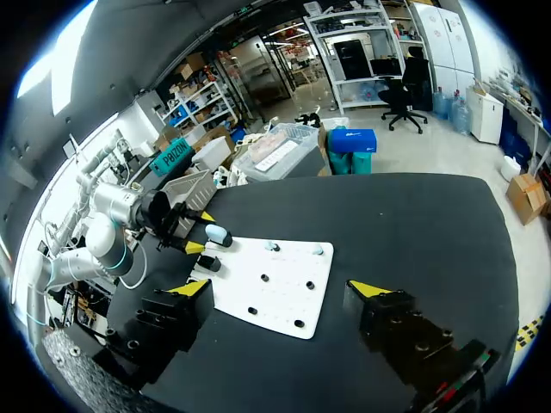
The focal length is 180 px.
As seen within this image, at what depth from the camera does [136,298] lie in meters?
0.408

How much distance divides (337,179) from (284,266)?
0.235 meters

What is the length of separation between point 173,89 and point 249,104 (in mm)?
1826

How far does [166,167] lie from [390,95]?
101.61 inches

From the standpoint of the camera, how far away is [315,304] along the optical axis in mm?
234

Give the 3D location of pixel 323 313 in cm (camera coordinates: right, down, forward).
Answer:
(6.2, 13.9, 22.6)

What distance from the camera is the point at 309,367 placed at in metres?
0.178

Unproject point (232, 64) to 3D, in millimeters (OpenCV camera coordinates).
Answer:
(-921, -2967, 2523)

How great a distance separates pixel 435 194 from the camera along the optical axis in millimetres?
260

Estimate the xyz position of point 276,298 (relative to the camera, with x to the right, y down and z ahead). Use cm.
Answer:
(-0.4, 12.8, 26.3)

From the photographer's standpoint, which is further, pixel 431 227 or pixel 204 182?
pixel 204 182

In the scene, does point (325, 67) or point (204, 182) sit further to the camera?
point (325, 67)

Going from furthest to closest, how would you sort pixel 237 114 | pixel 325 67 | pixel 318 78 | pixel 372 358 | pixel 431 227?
pixel 318 78, pixel 237 114, pixel 325 67, pixel 431 227, pixel 372 358

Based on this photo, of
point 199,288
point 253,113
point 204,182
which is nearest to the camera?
point 199,288

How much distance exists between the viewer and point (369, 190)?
33.8cm

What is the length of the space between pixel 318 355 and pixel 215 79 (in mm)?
3788

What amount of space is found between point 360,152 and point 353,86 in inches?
80.21

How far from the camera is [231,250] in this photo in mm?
371

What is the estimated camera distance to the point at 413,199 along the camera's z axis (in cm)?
27.9

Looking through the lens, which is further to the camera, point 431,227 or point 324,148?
point 324,148

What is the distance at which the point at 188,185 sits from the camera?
0.670 m

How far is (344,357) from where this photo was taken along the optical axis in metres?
0.171

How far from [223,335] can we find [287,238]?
21.7 centimetres
